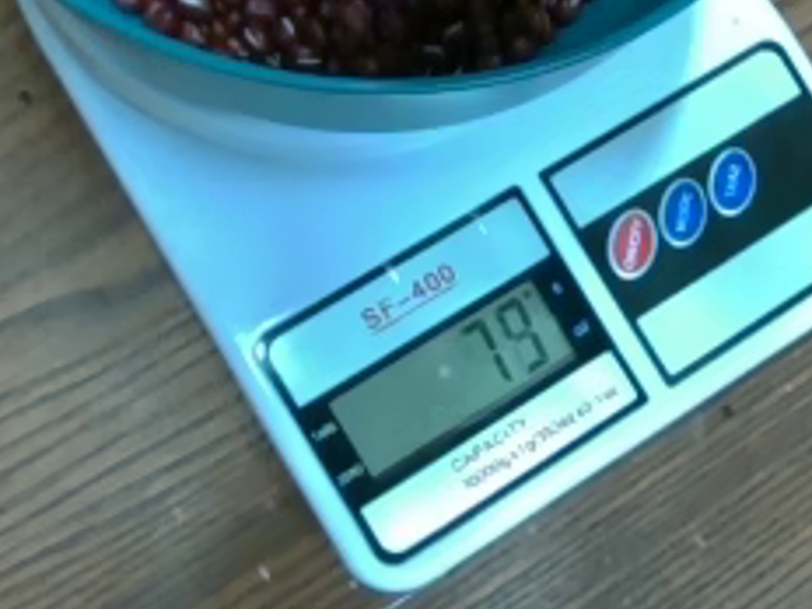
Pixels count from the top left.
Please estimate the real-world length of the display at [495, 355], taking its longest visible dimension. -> It comes to about 5.1 cm.
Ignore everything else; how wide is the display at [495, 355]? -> Around 2.0 cm across.
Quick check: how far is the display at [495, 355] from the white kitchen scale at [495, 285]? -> About 1.5 cm apart.
